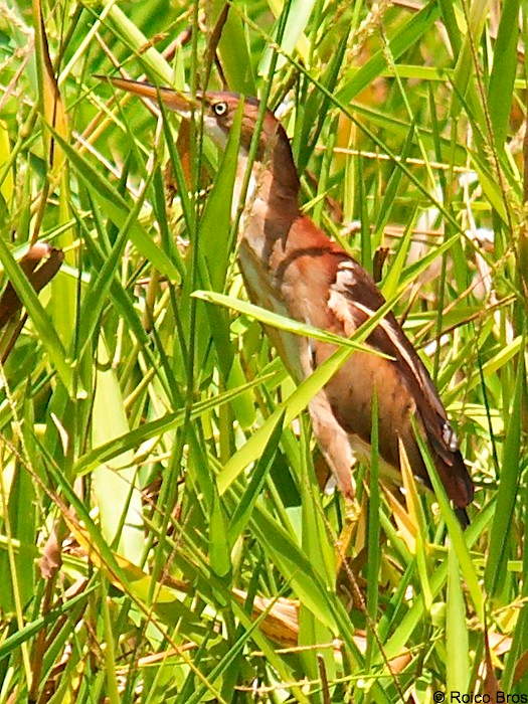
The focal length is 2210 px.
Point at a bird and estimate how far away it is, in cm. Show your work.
Pixel: (327, 306)
Edges: (200, 95), (463, 526)
Apparent size = sqrt((463 - 200)^2 + (526 - 95)^2) = 505 px
True size: about 22.0 cm
Depth = focal length * true size / apparent size = 2210 * 22.0 / 505 = 96.3 cm
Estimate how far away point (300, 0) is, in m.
0.859
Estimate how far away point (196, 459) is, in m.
0.731
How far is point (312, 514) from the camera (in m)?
0.745
